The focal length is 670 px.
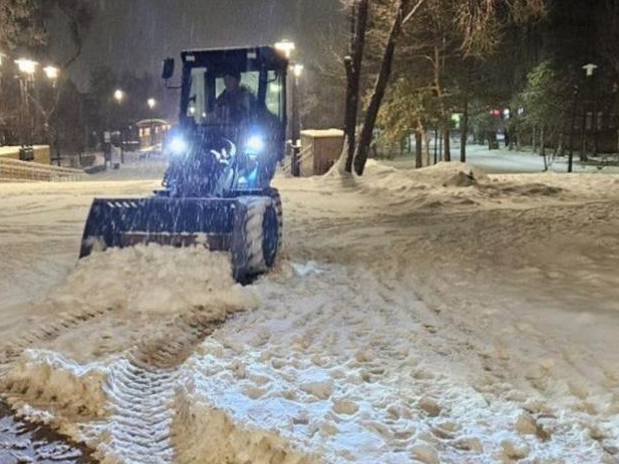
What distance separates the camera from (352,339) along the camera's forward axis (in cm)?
664

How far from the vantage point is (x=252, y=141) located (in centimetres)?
993

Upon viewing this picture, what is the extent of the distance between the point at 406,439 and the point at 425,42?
90.6 ft

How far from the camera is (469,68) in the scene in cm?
3354

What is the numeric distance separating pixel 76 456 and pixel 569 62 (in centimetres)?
4104

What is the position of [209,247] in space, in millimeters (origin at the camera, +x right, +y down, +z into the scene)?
(-1253, 187, 8300)

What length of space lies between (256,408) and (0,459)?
5.93ft

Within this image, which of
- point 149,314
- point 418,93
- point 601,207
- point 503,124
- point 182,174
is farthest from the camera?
point 503,124

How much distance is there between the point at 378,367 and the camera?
19.3ft

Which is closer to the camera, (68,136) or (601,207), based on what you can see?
(601,207)

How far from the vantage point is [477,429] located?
4.71 m

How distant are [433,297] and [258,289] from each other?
211cm

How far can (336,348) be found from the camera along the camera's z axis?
6.34 meters

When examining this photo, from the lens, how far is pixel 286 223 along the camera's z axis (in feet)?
45.0

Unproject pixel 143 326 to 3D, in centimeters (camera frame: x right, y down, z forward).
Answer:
(-176, 100, 698)

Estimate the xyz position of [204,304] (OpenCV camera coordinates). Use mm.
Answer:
(-1214, 831, 7645)

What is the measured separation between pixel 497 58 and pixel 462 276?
3131 cm

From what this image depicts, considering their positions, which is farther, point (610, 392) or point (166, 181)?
point (166, 181)

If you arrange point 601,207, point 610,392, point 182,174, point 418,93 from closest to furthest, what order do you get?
1. point 610,392
2. point 182,174
3. point 601,207
4. point 418,93

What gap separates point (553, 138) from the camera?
38796mm

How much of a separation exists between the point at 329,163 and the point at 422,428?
21593 mm

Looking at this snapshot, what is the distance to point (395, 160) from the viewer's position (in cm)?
4587
